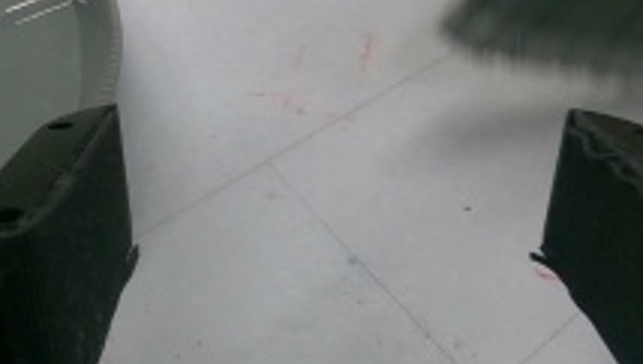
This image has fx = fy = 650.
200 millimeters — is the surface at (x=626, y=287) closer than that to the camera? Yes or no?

Yes

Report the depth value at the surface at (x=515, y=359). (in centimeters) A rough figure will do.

17 centimeters

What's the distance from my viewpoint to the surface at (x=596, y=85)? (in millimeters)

226 millimeters

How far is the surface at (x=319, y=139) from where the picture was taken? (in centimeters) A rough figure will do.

21 centimeters

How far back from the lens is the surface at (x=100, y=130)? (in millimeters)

98 millimeters

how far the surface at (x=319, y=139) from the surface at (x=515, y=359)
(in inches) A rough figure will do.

3 inches

